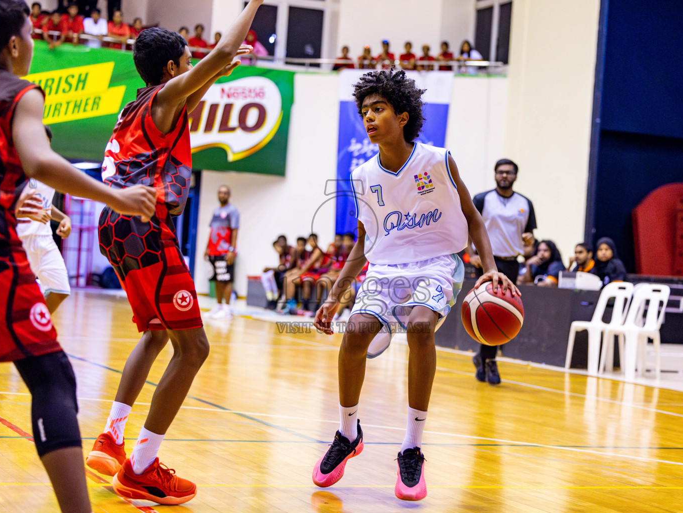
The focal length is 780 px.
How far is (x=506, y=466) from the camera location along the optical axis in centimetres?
375

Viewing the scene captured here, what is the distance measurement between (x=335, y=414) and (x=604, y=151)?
11.1 metres

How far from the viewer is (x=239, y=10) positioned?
55.0 ft

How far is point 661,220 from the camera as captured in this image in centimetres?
1475

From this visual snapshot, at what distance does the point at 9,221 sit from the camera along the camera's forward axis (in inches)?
79.4

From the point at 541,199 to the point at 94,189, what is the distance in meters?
13.8

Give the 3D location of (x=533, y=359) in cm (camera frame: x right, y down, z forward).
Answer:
(216, 116, 866)

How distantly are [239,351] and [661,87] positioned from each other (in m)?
10.4

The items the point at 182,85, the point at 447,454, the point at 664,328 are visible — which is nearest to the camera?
the point at 182,85

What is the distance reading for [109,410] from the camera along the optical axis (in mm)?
4289

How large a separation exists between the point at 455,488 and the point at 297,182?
13.9 meters

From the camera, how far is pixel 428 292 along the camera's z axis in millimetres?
3262

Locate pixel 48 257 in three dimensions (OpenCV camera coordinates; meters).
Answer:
(-2.09, 0.01, 5.57)

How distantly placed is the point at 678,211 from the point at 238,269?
9.29m

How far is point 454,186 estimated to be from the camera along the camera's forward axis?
3415 millimetres

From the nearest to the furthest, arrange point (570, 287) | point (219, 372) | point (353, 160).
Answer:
point (219, 372), point (570, 287), point (353, 160)

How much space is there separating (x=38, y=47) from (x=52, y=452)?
48.5 ft

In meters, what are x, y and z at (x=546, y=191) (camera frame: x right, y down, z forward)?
(3.96, -1.26, 14.95)

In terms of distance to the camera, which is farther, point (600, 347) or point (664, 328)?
point (664, 328)

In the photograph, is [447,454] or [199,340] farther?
[447,454]

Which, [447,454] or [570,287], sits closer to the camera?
[447,454]

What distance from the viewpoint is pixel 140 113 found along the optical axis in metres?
2.84

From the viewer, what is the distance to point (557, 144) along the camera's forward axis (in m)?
14.8
